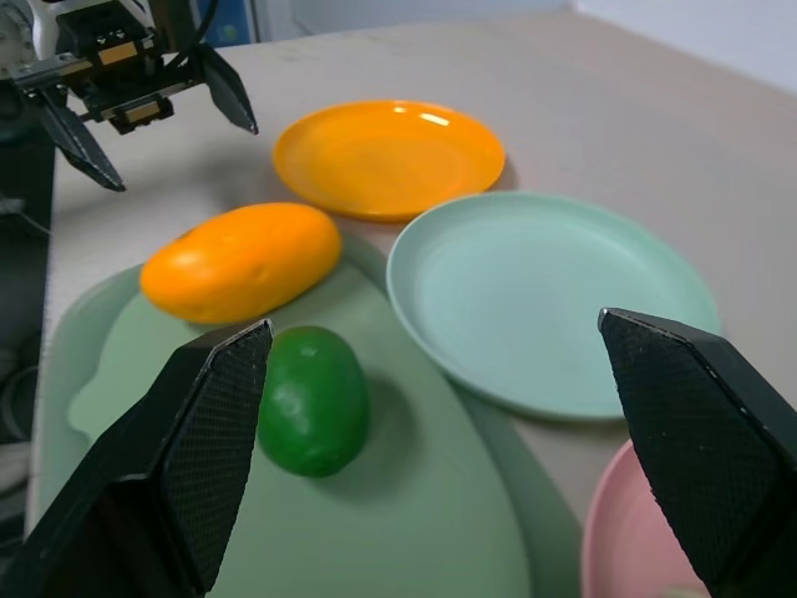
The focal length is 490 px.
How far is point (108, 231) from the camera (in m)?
0.35
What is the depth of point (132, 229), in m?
0.35
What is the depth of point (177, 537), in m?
0.06
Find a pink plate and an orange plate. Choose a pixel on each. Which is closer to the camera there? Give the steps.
Pink plate: at (615, 548), depth ≈ 18.8 cm
Orange plate: at (382, 161), depth ≈ 41.7 cm
Depths: 18.8 < 41.7
Closer: pink plate
